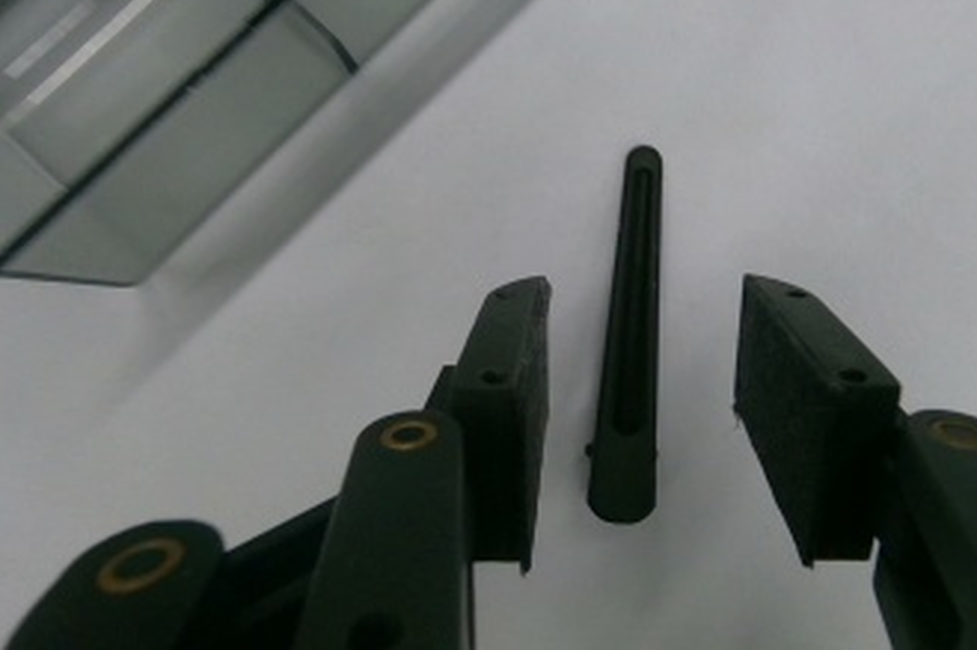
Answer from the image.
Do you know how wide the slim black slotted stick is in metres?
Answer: Maybe 0.011 meters.
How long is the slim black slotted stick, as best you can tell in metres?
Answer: 0.079 meters end to end.
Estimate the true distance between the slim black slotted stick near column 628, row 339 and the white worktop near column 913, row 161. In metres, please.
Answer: The distance is about 0.078 meters.
